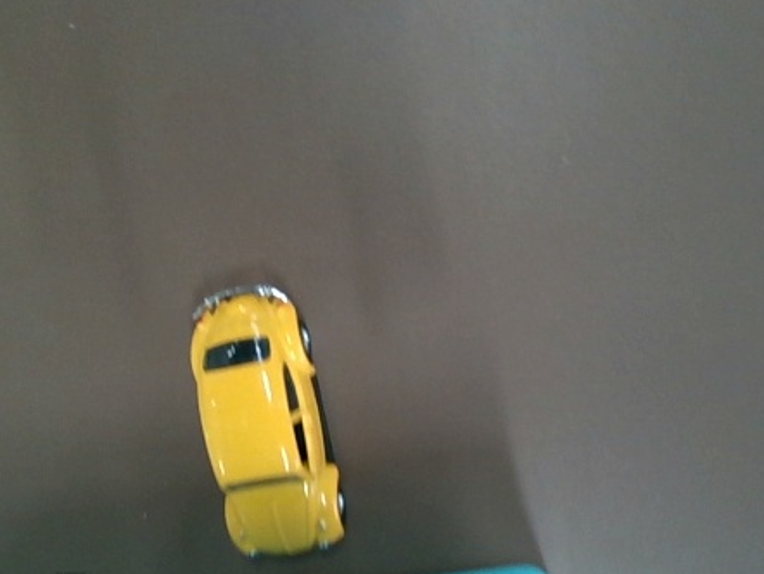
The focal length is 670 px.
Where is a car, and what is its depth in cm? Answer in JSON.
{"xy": [265, 427], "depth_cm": 24.6}
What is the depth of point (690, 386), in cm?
25.5
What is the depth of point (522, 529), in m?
0.270
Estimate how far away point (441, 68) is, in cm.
25.0
